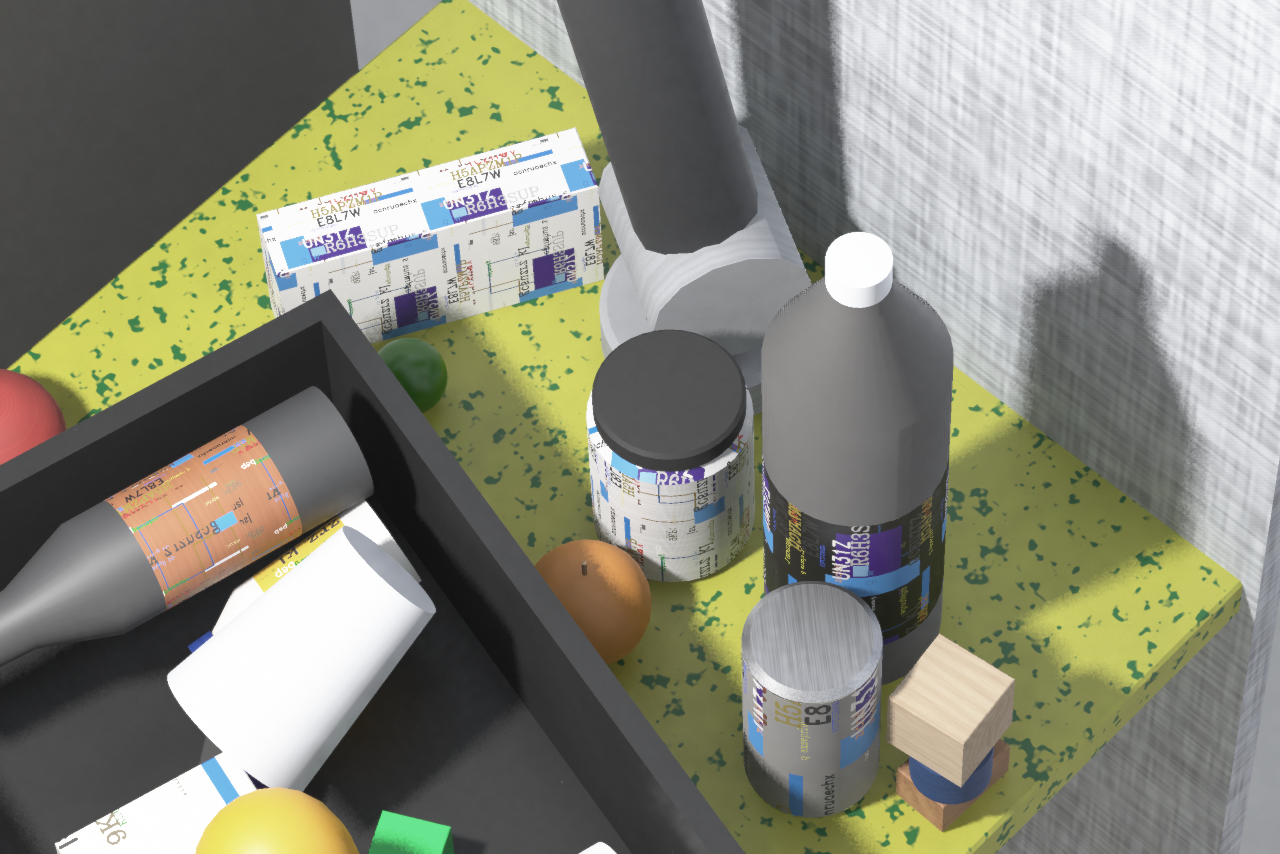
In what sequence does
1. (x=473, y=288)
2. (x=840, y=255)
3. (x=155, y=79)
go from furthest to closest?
(x=155, y=79) > (x=473, y=288) > (x=840, y=255)

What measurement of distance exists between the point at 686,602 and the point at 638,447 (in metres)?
0.121

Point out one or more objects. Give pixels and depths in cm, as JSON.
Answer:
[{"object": "cup", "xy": [303, 659], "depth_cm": 232.8}, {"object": "ball", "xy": [417, 370], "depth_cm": 253.2}]

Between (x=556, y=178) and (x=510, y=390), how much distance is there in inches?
4.51

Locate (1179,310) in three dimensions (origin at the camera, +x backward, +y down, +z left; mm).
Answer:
(-2360, -55, -253)

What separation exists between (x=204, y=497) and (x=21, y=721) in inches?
6.98

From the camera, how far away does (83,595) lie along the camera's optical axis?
235.8 centimetres

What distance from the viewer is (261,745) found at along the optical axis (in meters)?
2.331

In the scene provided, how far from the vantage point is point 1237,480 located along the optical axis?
2.430 metres

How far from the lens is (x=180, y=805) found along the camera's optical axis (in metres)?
2.359

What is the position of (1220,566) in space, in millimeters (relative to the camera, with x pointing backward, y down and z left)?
(-2502, 69, -289)

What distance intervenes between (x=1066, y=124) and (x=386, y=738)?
45.5 cm

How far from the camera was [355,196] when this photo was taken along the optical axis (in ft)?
8.308

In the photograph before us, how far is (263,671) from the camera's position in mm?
2330

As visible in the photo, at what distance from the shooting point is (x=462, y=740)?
245.7 cm

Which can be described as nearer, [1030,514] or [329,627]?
[329,627]

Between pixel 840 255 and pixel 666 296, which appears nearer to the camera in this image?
pixel 840 255

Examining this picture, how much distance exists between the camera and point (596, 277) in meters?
2.599
